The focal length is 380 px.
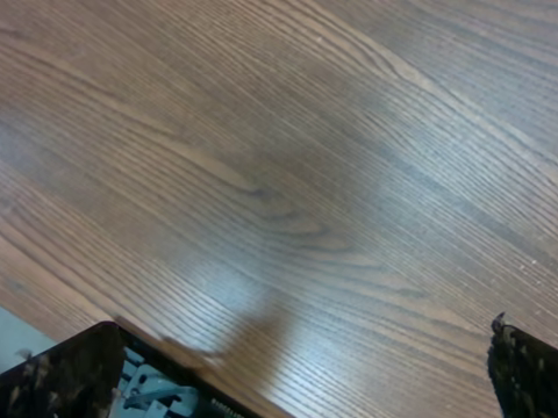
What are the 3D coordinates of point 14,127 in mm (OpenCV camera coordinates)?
(-259, -81, 389)

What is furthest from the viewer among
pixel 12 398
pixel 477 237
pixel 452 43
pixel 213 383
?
pixel 213 383

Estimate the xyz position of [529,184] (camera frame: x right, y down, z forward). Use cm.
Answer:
(21.8, -2.2, 31.0)

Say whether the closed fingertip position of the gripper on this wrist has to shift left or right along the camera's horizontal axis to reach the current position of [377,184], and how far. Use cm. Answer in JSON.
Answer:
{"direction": "right", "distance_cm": 8.2}

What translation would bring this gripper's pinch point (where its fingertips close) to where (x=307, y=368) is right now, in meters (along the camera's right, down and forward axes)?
(0.022, 0.126, 0.280)

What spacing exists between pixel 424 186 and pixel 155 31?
0.917 feet

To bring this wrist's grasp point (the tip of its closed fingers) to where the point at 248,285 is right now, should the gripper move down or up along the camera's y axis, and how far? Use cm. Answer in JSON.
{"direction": "down", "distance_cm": 4.0}

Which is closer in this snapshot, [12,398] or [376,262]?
[12,398]

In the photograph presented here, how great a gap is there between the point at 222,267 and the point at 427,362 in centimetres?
21.8

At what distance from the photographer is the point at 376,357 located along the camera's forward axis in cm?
36.0

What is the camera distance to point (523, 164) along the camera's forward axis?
30.8cm

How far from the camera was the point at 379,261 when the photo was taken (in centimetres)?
34.5

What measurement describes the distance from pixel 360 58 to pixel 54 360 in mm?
313

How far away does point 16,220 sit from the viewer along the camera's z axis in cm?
40.6

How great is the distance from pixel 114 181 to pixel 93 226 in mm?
53

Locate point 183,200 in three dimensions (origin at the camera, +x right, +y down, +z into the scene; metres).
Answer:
(-0.091, -0.008, 0.369)

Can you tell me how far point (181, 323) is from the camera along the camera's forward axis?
391 millimetres

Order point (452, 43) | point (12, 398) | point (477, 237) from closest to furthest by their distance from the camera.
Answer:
point (12, 398) → point (452, 43) → point (477, 237)

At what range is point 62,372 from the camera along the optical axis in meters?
0.076

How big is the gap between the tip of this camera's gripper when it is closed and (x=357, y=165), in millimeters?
259

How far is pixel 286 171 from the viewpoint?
34.7 centimetres

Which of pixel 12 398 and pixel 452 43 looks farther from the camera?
pixel 452 43

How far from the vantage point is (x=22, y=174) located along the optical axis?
0.396 metres

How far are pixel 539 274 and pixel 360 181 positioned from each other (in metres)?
0.182

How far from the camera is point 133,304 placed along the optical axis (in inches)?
15.66

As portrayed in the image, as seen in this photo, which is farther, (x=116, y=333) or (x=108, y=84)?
(x=108, y=84)

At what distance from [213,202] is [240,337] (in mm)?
138
